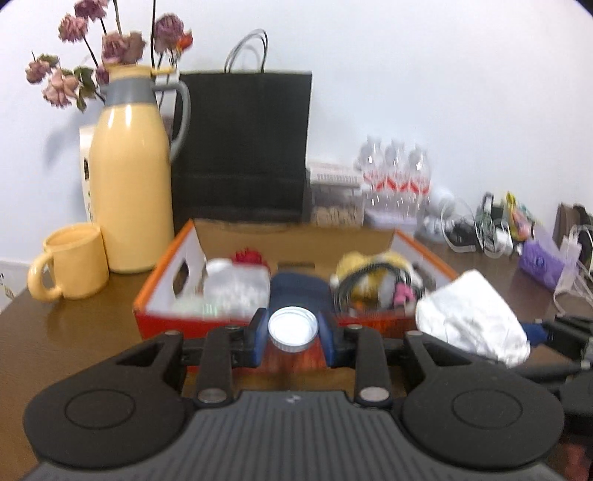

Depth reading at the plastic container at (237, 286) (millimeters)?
About 268mm.
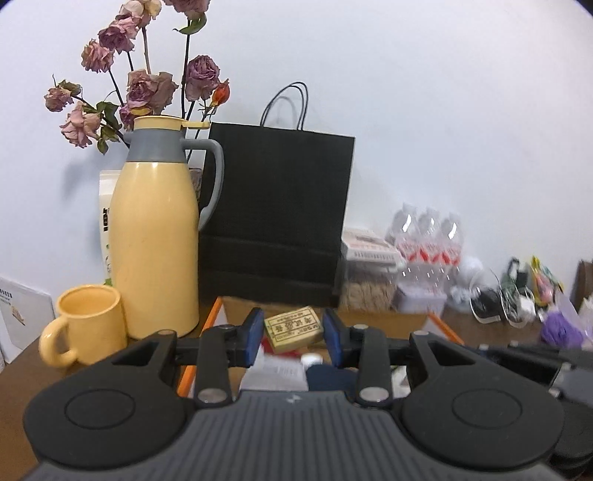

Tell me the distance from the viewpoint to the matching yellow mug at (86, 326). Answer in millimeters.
About 250mm.
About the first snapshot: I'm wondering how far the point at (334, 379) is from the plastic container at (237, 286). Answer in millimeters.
About 129mm.
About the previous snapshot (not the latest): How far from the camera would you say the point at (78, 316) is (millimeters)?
About 257mm.
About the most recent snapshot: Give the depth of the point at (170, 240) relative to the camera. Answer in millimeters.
About 335mm.
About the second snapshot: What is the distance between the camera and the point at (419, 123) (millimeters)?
About 532mm.
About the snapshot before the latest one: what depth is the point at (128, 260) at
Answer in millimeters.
About 360mm.
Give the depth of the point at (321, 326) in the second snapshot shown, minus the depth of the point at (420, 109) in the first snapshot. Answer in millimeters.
-429mm.
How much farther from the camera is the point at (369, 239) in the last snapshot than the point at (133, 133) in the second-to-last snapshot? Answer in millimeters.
188mm.
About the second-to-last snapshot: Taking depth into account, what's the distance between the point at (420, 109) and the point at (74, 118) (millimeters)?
About 873mm.
